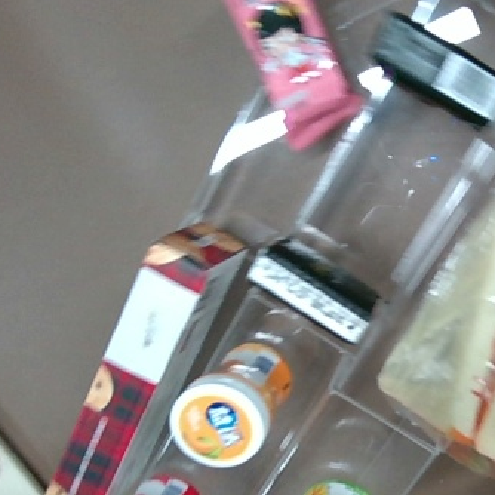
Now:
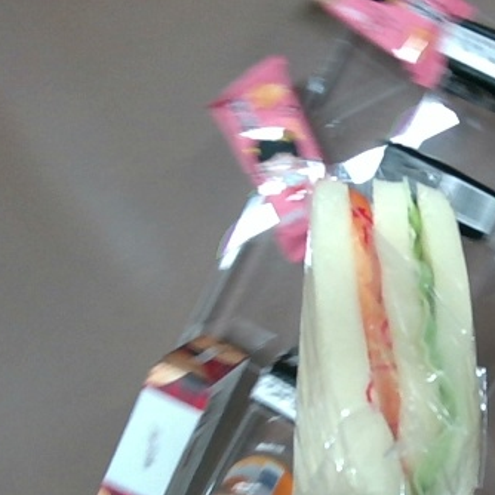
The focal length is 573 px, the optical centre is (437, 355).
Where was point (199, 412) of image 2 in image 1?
[196, 295]
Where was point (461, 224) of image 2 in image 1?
[467, 108]
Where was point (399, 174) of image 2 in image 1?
[404, 49]
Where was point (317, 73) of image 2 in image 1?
out of view
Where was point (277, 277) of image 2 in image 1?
[279, 167]
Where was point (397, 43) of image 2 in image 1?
out of view
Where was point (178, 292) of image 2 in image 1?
[178, 178]
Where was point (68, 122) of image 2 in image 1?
out of view
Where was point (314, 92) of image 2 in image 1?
out of view
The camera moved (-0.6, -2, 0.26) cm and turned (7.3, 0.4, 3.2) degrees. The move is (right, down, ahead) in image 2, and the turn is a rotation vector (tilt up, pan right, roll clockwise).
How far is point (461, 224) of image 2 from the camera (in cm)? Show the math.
Same point in image 1: (467, 108)
Lens distortion: small
With the camera's turn undone = (467, 108) rotated by (-7.3, -0.4, -3.2) degrees = (451, 189)
Parallax in y = 189 - 224 = -35 px
Pixels from centre = 189 - 355 = -166 px
Depth = (focal length * move down - pixels from centre * move ahead) / parallax = (573 * (-2) - (-166) * 0.26) / (-35) = (-1146 - (-43.16)) / (-35) = -1102.84 / (-35) = 31.5 cm
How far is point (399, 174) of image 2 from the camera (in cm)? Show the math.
Same point in image 1: (404, 49)
Lens distortion: small
With the camera's turn undone = (404, 49) rotated by (-7.3, -0.4, -3.2) degrees = (388, 139)
Parallax in y = 139 - 174 = -35 px
Pixels from centre = 139 - 355 = -216 px
Depth = (focal length * move down - pixels from centre * move ahead) / parallax = (573 * (-2) - (-216) * 0.26) / (-35) = (-1146 - (-56.16)) / (-35) = -1089.84 / (-35) = 31.1 cm
